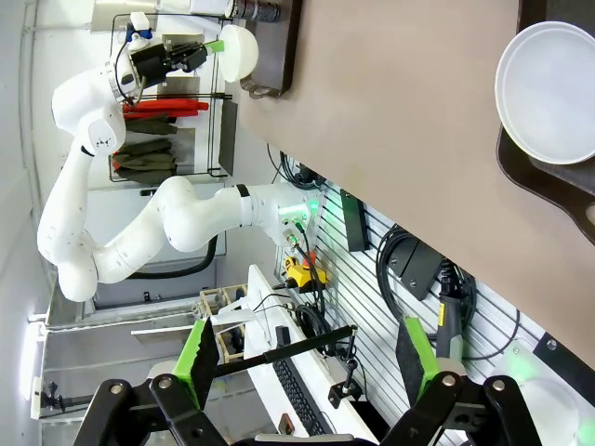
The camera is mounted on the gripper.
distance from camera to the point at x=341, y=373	842 mm
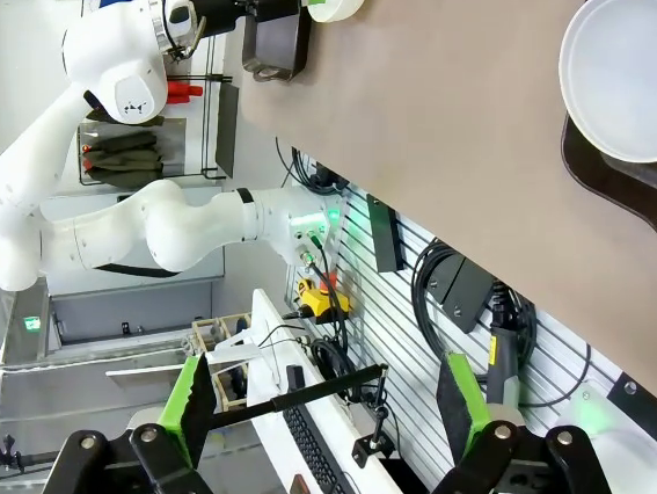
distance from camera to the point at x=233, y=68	4007 mm
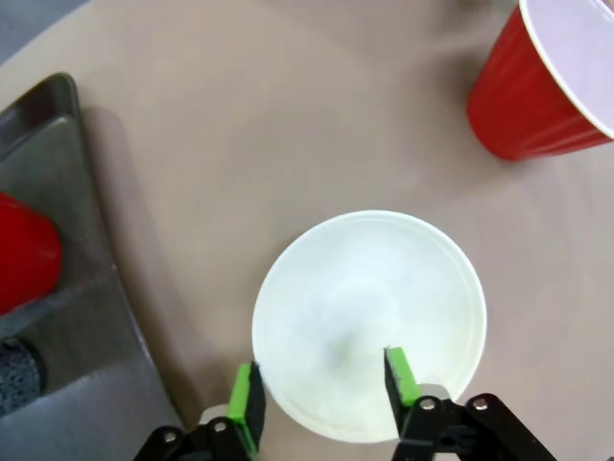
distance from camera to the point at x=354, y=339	179 mm
